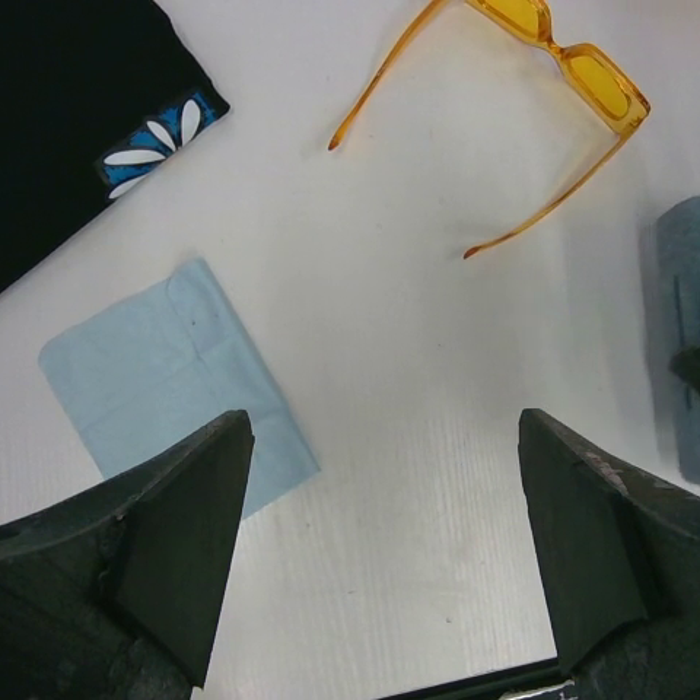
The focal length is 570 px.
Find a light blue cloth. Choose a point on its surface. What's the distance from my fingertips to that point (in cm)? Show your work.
Where the fingertips would meet: at (381, 422), depth ≈ 14.9 cm
Light blue cloth: at (140, 375), depth ≈ 31.1 cm
Ahead = object depth - fingertip depth = 31.1 - 14.9 = 16.2 cm
Right of the fingertips ≈ -13.5 cm
Down from the fingertips ≈ -0.5 cm
Total distance = sqrt(ahead^2 + right^2 + down^2) = sqrt(16.2^2 + (-13.5)^2 + (-0.5)^2) = 21.1 cm
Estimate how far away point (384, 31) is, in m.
0.362
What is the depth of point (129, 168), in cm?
30.9
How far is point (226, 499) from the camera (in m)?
0.126
